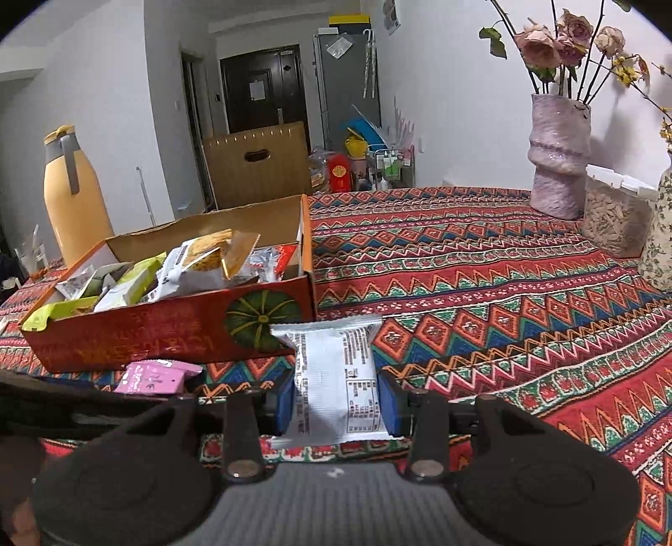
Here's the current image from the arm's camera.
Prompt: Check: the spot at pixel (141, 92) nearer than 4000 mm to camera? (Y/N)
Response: Y

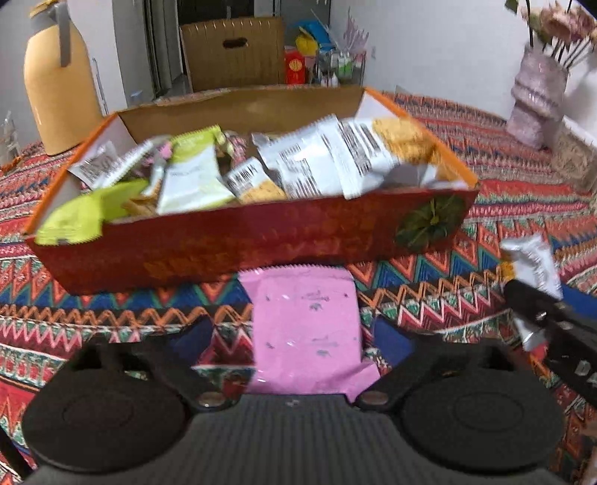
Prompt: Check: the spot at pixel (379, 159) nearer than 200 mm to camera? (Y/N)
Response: Y

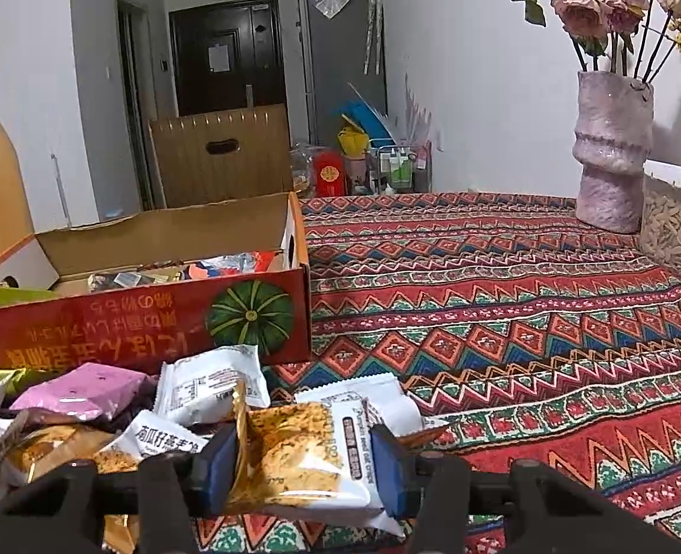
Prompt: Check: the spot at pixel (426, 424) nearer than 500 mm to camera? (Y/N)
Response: Y

